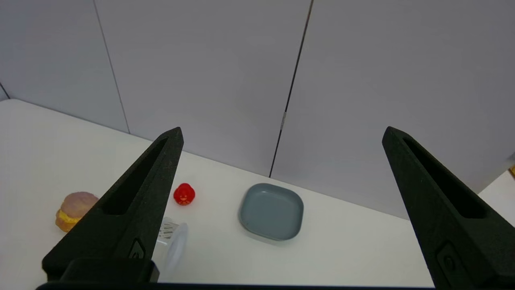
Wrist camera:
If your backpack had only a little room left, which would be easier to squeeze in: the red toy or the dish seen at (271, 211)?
The red toy.
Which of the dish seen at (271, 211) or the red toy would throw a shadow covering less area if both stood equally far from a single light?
The red toy.
